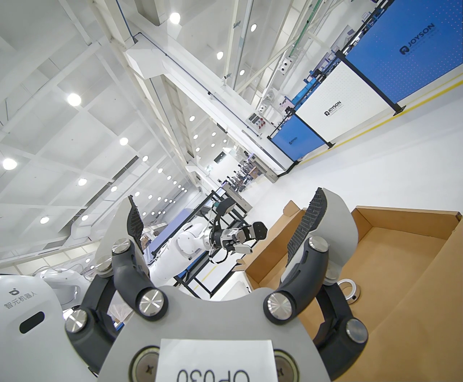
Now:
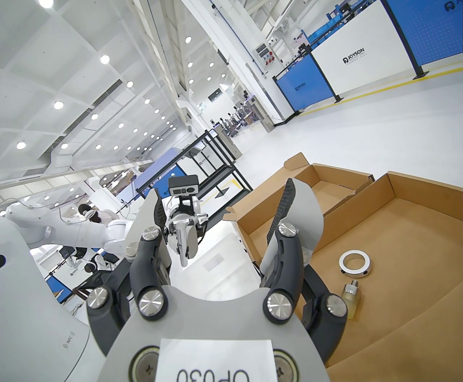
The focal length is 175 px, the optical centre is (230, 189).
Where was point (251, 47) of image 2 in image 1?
[244, 117]
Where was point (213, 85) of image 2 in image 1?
[217, 149]
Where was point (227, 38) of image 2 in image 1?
[224, 113]
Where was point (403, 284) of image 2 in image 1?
[385, 301]
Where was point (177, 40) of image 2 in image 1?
[183, 120]
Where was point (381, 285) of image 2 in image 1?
[369, 307]
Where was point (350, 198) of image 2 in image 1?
hidden
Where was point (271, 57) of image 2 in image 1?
[262, 122]
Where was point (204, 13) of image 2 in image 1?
[202, 98]
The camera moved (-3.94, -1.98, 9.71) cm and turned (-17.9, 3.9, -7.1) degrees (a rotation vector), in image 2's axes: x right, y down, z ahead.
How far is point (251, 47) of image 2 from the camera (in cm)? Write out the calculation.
Same point in image 1: (244, 117)
Lens distortion: too large to triangulate
Depth by eye ≈ 269.3 cm
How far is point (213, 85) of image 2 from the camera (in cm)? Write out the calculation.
Same point in image 1: (217, 149)
Lens distortion: small
Corrected for the turn = (217, 149) rotated by (17.9, -3.9, 7.1) degrees = (212, 82)
Parallax in y = 82 - 85 = -3 px, too small to triangulate
Depth by eye ≈ 592.4 cm
